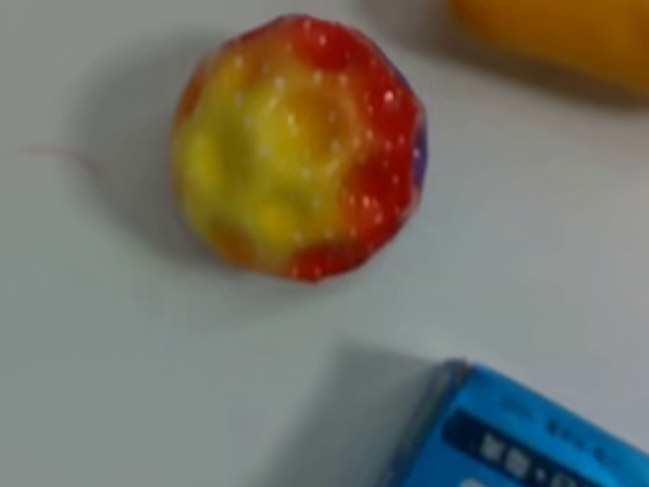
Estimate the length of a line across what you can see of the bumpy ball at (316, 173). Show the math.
True size ≈ 5.9 cm
Edges: (212, 56), (380, 245)
Apparent size = sqrt((380 - 212)^2 + (245 - 56)^2) = 253 px
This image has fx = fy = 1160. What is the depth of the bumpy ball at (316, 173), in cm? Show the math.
Distance from the camera = focal length * true size / apparent size = 1160 * 5.9 / 253 = 27.1 cm
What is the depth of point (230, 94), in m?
0.261
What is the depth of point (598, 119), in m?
0.302
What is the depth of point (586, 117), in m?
0.302
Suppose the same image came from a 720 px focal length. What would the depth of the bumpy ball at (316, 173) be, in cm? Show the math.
Distance from the camera = focal length * true size / apparent size = 720 * 5.9 / 253 = 16.8 cm
